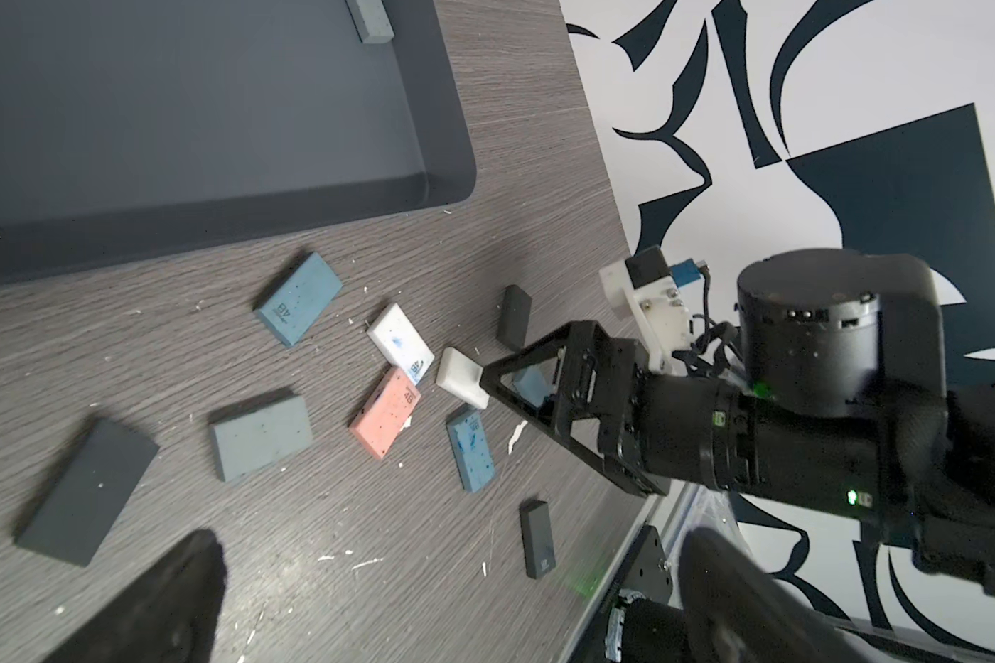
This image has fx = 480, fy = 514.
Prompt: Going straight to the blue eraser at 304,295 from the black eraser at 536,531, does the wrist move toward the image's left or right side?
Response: left

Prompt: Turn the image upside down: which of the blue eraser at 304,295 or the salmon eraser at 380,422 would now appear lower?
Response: the blue eraser

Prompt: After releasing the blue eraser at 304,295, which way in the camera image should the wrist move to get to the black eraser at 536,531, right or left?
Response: right

